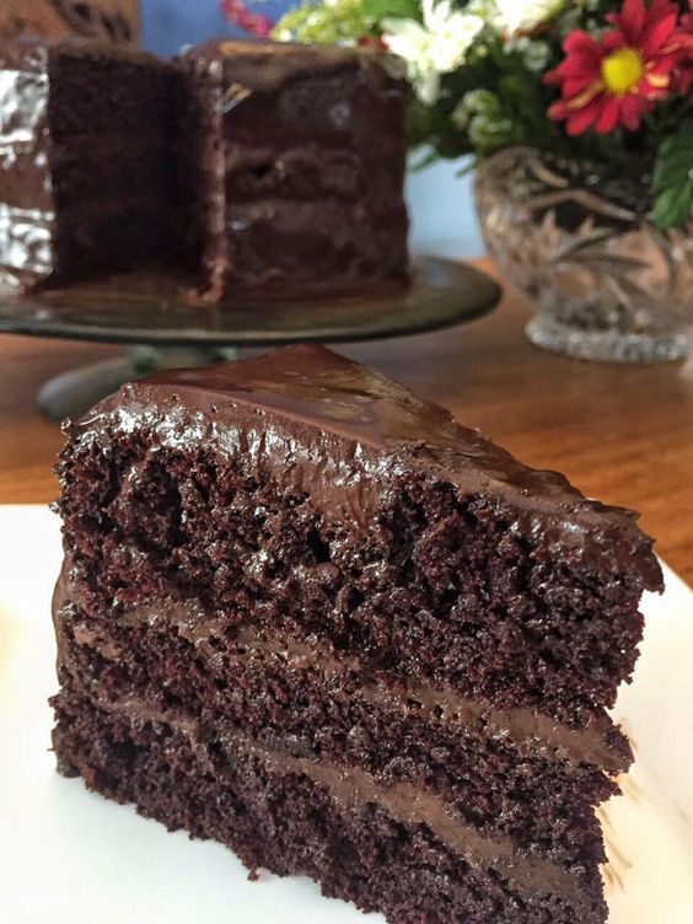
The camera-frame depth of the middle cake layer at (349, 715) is 272 mm.
